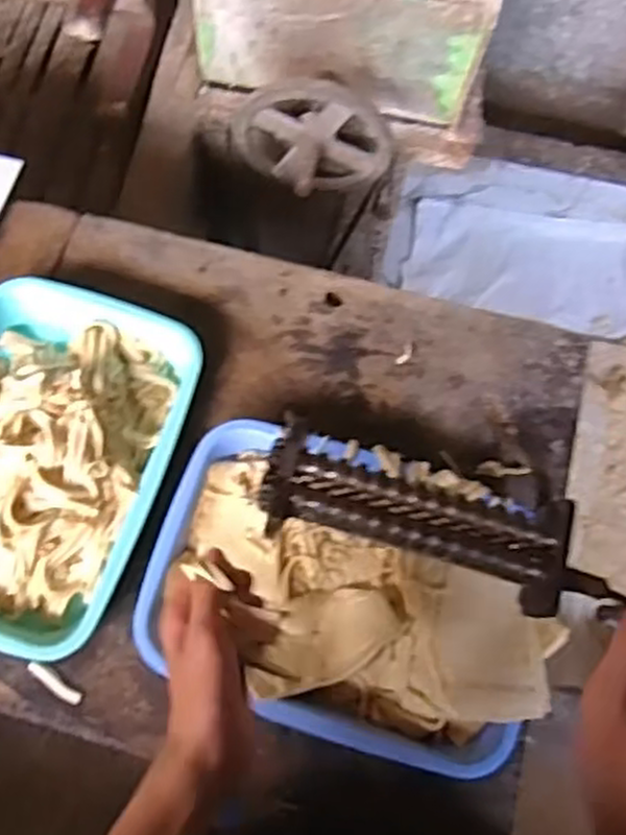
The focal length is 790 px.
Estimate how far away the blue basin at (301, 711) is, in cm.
64.0
